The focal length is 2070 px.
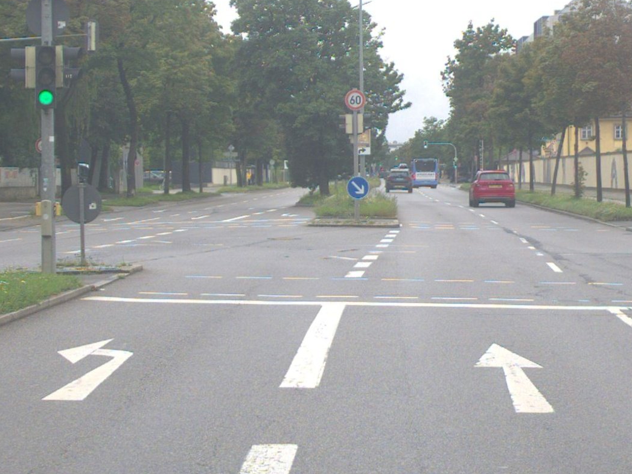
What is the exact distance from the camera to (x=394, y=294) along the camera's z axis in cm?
2505

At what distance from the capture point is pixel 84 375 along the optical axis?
15.0m

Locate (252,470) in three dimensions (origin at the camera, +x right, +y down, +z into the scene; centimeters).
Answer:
(-32, 117, 1044)

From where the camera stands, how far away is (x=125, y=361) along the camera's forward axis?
53.4ft

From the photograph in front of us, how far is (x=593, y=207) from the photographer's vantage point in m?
72.1

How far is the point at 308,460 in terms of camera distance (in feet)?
35.4

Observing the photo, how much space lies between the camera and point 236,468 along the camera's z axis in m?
10.4

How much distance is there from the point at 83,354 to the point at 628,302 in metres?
9.06

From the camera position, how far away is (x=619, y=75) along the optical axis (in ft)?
204

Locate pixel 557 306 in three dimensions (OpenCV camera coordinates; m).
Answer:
(2.70, 0.77, 23.12)

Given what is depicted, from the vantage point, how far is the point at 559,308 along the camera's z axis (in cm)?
2293

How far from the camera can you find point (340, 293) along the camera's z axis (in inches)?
989

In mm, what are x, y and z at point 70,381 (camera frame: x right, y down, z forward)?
(-1719, 1004, 14491)
